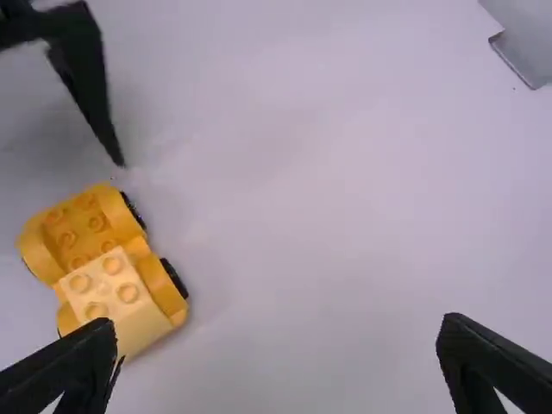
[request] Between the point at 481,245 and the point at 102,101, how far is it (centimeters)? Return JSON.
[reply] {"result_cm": 26.1}
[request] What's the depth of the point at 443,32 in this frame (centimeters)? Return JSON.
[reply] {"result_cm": 31.2}
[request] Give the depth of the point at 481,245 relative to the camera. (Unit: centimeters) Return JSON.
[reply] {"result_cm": 24.0}
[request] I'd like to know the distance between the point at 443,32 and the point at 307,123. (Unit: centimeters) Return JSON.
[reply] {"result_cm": 17.5}
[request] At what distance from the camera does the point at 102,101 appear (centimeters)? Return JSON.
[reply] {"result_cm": 18.1}
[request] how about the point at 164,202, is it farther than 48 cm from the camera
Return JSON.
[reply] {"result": false}
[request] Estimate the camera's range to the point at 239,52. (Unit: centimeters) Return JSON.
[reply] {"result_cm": 27.1}
